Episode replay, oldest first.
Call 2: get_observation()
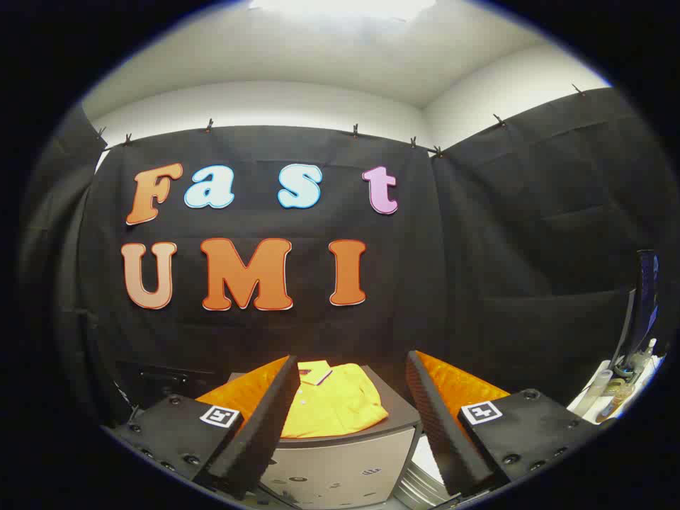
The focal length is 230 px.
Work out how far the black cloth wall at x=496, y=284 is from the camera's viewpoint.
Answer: 0.887 m
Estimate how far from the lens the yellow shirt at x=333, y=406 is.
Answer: 0.357 m
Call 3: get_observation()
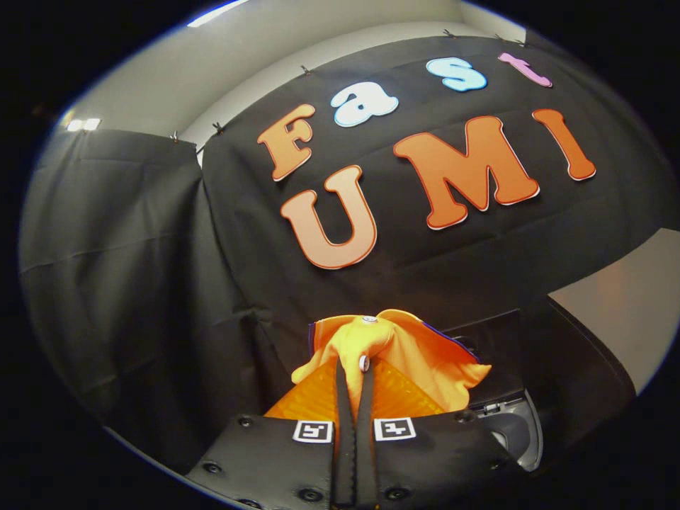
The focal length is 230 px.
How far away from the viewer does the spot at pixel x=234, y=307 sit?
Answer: 0.799 m
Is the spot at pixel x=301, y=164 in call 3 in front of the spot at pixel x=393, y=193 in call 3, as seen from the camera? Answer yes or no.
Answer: no
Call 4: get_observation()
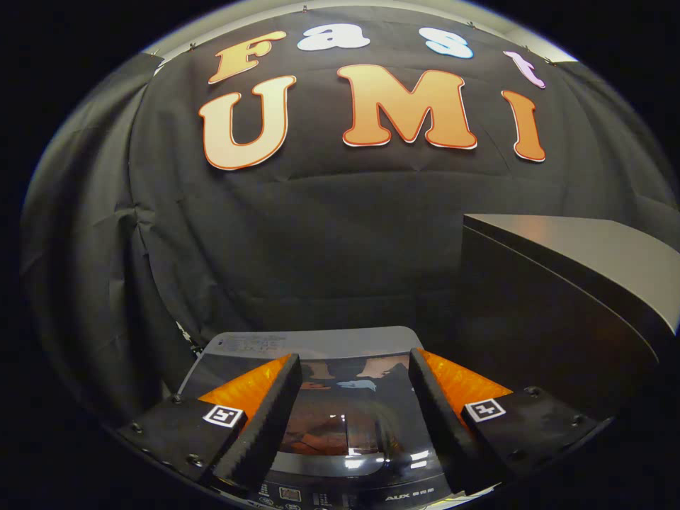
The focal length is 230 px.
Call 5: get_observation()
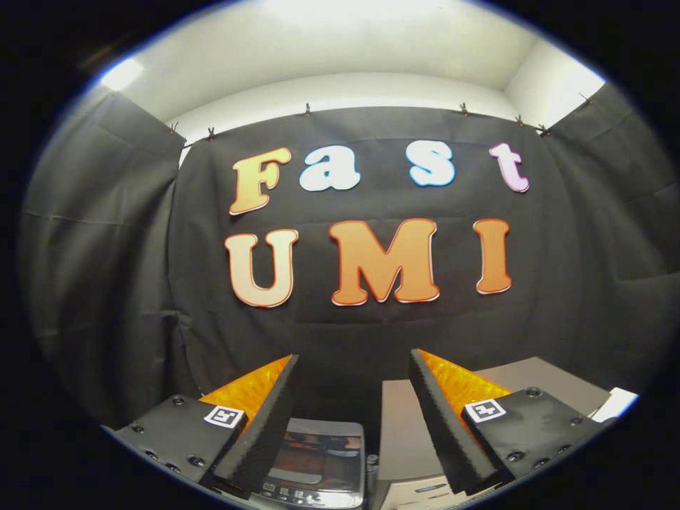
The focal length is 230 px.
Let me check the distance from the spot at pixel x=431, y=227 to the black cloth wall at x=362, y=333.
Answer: 0.486 m
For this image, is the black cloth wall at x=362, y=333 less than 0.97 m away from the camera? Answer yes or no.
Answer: yes
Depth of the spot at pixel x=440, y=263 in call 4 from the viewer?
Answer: 0.573 m
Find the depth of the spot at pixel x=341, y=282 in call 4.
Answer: 0.604 m
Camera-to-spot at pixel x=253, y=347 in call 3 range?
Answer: 0.752 m
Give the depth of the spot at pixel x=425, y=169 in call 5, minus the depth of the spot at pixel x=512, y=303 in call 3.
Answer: 0.285 m
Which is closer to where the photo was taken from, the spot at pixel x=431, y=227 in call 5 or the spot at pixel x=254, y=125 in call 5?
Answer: the spot at pixel x=431, y=227 in call 5
